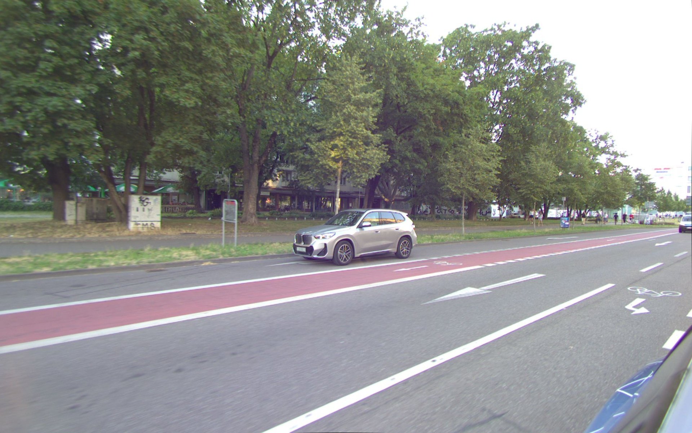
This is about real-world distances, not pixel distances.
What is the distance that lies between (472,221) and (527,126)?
895 cm

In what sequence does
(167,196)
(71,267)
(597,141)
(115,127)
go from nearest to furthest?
(71,267)
(115,127)
(167,196)
(597,141)

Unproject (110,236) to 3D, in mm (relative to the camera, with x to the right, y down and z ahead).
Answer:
(-8854, 903, 13713)

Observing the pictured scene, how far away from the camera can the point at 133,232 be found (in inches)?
577

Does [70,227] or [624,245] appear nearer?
[70,227]

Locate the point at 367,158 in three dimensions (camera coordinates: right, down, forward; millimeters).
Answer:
(1025, -2072, 14267)

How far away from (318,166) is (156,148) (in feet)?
20.3

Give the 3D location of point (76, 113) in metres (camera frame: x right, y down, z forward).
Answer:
(-7.88, -2.83, 10.64)

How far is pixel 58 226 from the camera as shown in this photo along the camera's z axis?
15.3 meters

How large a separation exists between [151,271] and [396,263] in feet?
21.1

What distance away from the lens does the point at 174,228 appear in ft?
53.0

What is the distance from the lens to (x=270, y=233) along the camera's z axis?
18.0m

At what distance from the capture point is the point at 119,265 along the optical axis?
8.97 m

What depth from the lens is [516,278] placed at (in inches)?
325

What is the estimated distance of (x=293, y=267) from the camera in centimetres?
952

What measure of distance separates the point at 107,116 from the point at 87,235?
4443 mm

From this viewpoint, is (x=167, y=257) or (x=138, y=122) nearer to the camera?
(x=167, y=257)

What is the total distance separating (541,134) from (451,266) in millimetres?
24352

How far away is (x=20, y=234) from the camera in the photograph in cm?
1308

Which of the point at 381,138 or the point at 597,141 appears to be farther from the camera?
the point at 597,141

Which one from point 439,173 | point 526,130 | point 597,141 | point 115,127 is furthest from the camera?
point 597,141

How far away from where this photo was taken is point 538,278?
26.8ft

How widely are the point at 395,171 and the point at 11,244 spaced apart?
2307 centimetres
